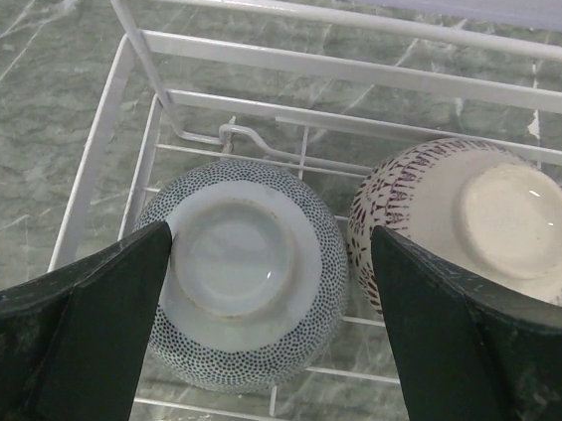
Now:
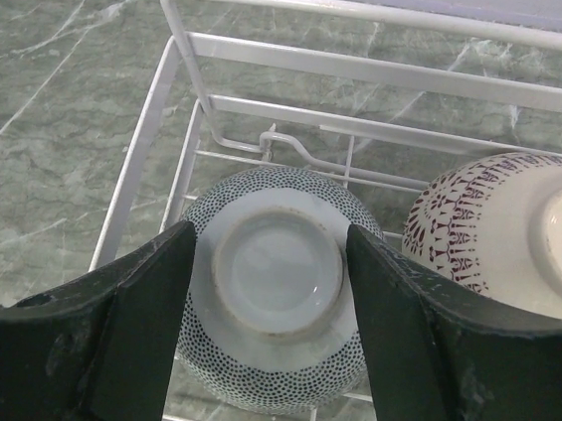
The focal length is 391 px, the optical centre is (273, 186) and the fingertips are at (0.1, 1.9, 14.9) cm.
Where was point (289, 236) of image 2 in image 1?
[244, 225]
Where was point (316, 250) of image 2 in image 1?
[270, 237]
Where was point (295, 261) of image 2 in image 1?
[251, 248]
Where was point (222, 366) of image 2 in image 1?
[186, 351]
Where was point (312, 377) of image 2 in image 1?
[271, 354]
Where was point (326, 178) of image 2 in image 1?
[280, 168]
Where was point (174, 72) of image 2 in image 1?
[130, 69]
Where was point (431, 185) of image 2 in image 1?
[373, 170]
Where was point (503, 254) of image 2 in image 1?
[432, 231]
